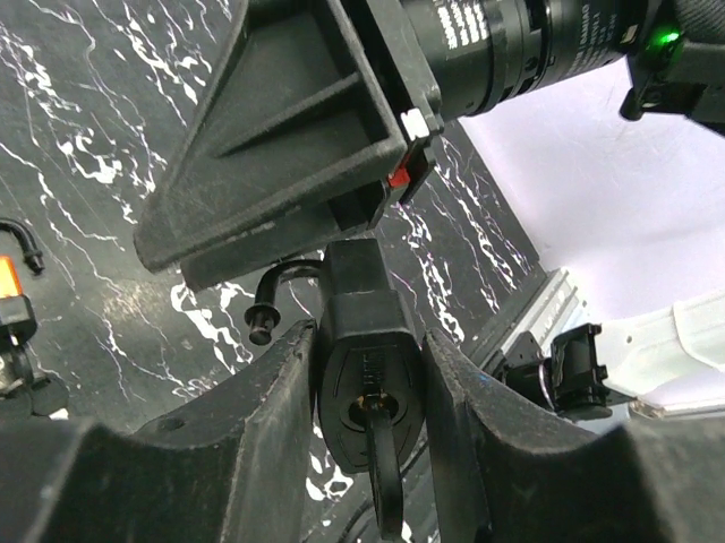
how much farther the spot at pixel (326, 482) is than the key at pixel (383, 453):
28.0 centimeters
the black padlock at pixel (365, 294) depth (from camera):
13.0 centimeters
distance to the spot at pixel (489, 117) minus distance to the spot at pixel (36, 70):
37.8 centimeters
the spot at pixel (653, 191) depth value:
66.1 centimeters
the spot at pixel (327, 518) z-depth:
38.9 centimeters
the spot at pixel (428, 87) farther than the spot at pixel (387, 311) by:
2.5 centimeters
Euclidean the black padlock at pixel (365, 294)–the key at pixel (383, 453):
4.0 centimeters
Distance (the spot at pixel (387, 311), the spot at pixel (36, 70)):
38.1 centimeters
